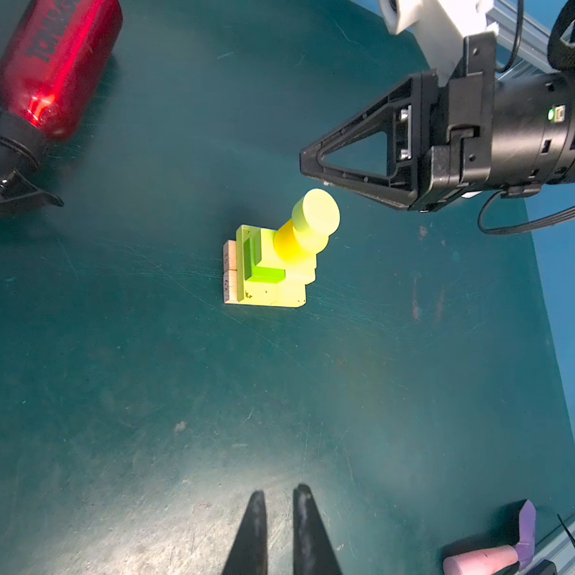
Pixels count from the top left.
1. Quick check: width of the yellow cylinder? Round it. Tell me briefly.
The estimated width of the yellow cylinder is 3 centimeters.
2. In the real world, how long is the yellow cylinder? Round it. Tell me briefly.
The estimate for the length of the yellow cylinder is 6 centimeters.
3. What depth does the camera see the yellow cylinder at? Round it. Tell me briefly.
From the lens, the yellow cylinder is about 23 centimeters away.
